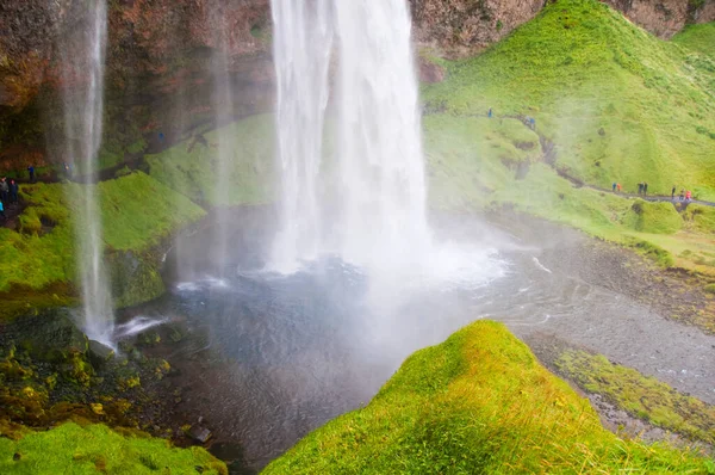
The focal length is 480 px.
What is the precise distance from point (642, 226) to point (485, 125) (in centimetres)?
2167

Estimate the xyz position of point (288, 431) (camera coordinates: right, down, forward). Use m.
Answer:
(-2.45, 6.93, 17.33)

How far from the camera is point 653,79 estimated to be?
57406 millimetres

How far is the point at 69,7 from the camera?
26.0 m

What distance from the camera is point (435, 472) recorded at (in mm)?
9414

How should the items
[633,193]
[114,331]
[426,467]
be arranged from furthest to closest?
1. [633,193]
2. [114,331]
3. [426,467]

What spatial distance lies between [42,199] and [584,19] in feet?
222

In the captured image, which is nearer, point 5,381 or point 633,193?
point 5,381

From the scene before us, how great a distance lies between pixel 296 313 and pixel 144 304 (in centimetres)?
812

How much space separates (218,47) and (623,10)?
64.8 metres

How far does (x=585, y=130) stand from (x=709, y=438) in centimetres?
4210

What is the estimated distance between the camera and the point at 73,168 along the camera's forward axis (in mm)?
33125

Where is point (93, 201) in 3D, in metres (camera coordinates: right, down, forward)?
(-16.83, -2.32, 30.88)

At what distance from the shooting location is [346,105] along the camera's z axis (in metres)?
46.8

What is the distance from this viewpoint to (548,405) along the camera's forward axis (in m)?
11.9

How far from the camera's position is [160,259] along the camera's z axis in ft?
101

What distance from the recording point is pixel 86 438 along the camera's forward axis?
1348 centimetres

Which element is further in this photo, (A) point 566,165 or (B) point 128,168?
(A) point 566,165

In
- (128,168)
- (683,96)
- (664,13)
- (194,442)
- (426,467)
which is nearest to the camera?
(426,467)

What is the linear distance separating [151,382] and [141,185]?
2037 centimetres

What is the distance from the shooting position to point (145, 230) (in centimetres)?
3203

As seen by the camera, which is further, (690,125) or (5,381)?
(690,125)

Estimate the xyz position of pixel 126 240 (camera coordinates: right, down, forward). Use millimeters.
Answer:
(-14151, 183, 29719)
